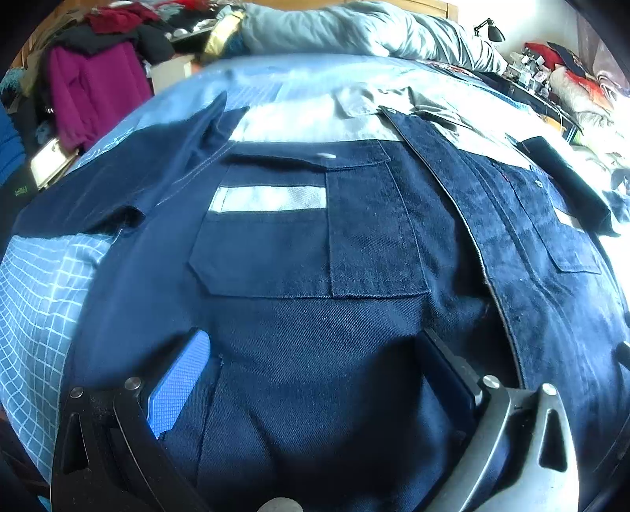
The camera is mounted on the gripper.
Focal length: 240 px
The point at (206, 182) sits 17.8 centimeters from the camera.
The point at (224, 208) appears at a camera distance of 16.0 centimeters.
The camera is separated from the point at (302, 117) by 25.7 centimeters.
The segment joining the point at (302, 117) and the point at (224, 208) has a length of 17.6 centimeters.
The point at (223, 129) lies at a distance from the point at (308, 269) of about 21.7 centimeters.
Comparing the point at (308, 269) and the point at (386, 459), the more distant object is the point at (308, 269).
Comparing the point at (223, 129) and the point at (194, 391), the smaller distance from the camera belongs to the point at (194, 391).
